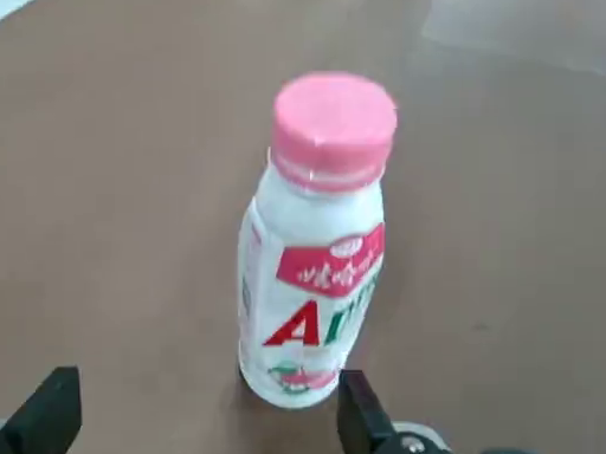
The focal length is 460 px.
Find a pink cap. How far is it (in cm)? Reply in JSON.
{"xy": [335, 118], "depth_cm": 14.3}
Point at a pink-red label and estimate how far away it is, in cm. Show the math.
Location: (330, 270)
Opposite edges: (281, 280), (380, 255)
Size in the image = sqrt((380 - 281)^2 + (280 - 255)^2) = 102 px
Physical size: about 4.1 cm
Depth = focal length * physical size / size in the image = 460 * 4.1 / 102 = 18.5 cm
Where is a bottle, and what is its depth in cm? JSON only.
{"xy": [311, 233], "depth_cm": 16.3}
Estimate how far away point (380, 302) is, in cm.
32.7
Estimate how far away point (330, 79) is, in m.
0.15
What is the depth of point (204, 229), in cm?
37.3
